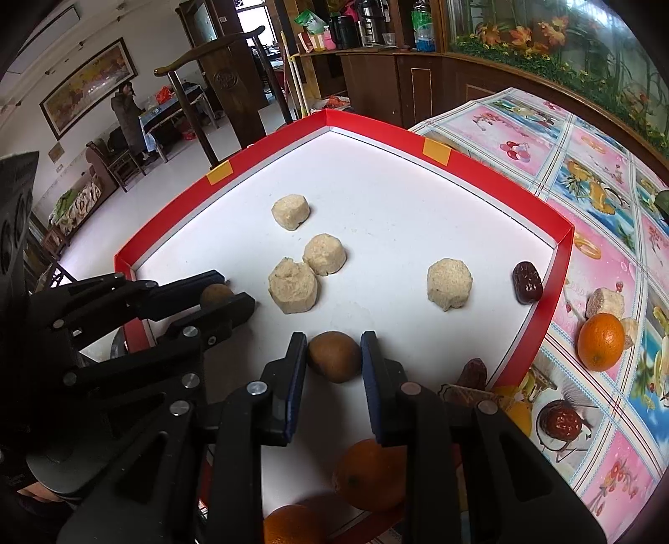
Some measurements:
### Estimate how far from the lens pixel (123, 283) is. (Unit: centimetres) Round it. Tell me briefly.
The depth is 12 centimeters.

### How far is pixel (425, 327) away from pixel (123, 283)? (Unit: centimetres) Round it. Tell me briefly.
Around 17 centimeters.

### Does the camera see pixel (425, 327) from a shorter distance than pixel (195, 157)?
Yes.

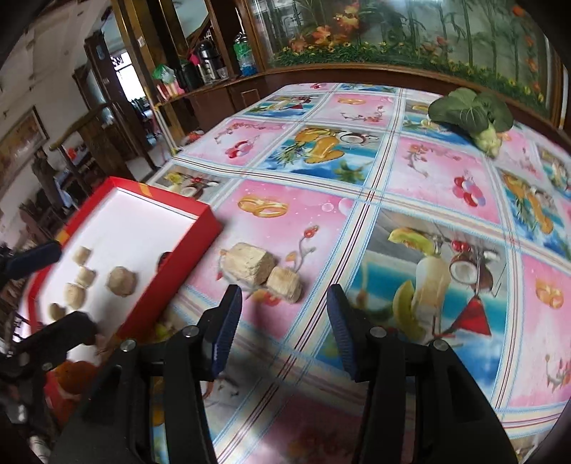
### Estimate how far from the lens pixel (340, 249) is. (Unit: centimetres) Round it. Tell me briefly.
The depth is 15 centimeters.

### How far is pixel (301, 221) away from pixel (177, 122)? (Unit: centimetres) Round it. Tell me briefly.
Around 206 centimeters.

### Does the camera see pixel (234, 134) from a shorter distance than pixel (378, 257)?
No.

